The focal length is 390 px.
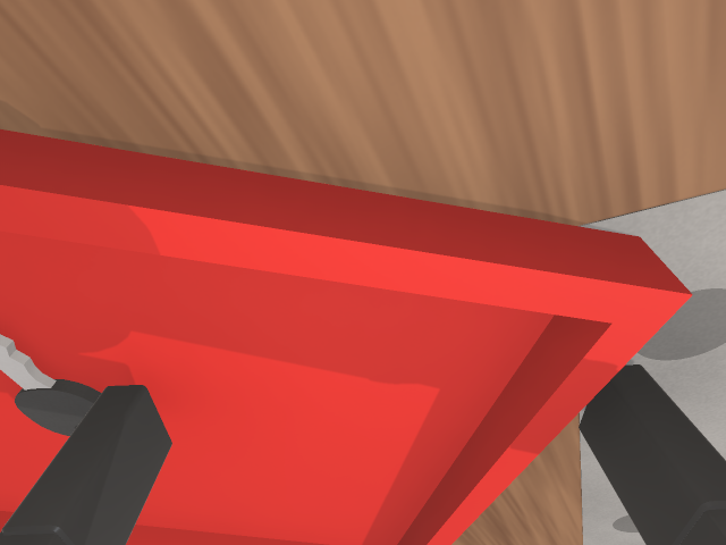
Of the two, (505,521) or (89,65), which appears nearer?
(89,65)

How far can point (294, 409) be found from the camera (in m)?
0.099

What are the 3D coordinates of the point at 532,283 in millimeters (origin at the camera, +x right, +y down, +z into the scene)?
(24, 2, 54)

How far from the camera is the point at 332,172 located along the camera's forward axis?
61 millimetres

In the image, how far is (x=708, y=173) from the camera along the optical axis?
0.192 ft

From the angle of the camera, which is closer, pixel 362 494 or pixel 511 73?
pixel 511 73

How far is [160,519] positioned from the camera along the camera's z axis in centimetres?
15.5

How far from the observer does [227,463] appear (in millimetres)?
120

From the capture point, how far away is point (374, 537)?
0.517 feet

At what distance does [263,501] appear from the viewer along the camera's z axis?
138mm

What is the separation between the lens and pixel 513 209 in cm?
6.4

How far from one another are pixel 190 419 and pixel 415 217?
0.086m

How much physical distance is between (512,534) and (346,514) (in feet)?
0.232

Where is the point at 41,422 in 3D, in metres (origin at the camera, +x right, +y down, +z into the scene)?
(-0.086, 0.040, 0.103)

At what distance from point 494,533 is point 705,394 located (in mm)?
105
